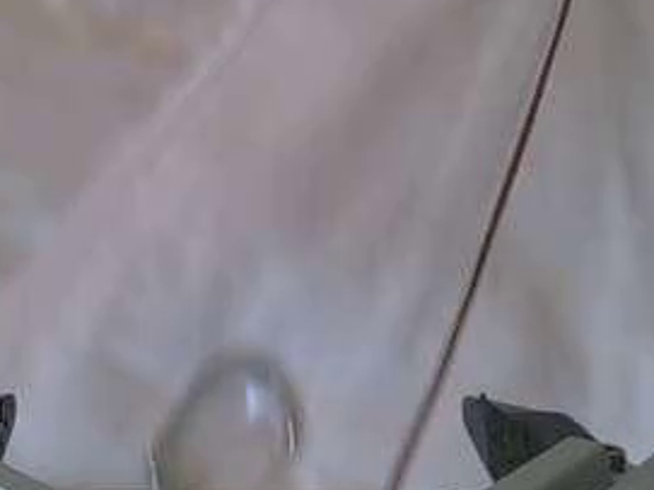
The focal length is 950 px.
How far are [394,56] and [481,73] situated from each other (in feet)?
0.181

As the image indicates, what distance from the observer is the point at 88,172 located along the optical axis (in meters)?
0.483

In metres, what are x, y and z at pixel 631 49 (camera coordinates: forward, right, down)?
(0.653, 0.199, -0.131)

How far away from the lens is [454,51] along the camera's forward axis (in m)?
0.595

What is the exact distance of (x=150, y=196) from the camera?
0.479m

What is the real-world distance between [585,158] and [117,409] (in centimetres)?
31.5

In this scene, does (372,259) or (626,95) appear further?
(626,95)

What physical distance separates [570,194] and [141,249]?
0.246 m

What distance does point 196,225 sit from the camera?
1.552 feet

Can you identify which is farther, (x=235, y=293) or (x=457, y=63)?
(x=457, y=63)

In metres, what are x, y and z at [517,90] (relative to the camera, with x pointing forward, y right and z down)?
(0.591, 0.114, -0.095)

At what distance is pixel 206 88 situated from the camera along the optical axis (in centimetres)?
53.6

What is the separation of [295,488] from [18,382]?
0.130 m

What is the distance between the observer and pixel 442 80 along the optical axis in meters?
0.576

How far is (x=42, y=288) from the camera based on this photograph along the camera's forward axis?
17.16 inches

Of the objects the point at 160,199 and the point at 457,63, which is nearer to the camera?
the point at 160,199

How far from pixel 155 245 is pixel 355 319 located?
10.4 centimetres

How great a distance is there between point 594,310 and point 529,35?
0.686ft

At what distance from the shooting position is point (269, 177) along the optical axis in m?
0.498

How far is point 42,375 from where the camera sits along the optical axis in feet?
1.351

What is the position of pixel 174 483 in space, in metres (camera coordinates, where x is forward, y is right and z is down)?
(0.399, -0.065, 0.101)
